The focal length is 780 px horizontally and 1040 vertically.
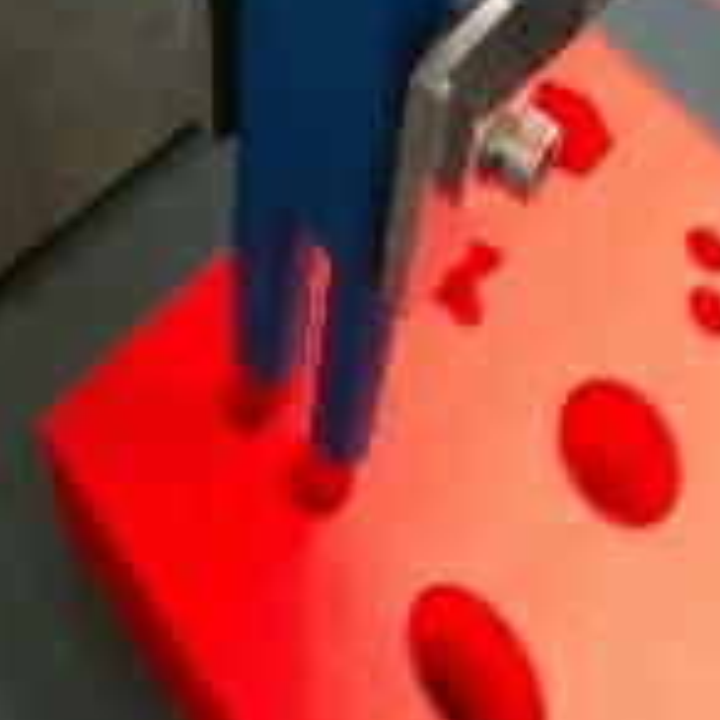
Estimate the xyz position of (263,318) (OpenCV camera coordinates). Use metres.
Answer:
(-0.021, -0.007, 0.169)

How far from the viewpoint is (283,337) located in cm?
17.3

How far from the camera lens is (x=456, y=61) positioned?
11.0 cm

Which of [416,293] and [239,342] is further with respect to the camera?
[239,342]

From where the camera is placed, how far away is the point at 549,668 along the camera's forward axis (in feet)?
0.643

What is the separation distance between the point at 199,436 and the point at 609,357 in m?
0.123

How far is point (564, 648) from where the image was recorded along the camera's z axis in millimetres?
199

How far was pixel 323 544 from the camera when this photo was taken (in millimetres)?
196

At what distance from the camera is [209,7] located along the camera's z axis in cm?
13.2

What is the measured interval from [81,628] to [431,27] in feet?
0.555

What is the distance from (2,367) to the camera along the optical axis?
247mm

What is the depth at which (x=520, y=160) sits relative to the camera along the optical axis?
11.5 cm

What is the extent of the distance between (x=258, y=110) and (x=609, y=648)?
0.440ft

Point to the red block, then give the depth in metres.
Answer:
[599,633], 0.203 metres

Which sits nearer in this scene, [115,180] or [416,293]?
[416,293]

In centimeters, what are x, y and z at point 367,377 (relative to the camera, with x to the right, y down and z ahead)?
(0.1, 0.3, 16.0)

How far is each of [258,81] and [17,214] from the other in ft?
0.515

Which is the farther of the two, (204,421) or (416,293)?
(204,421)
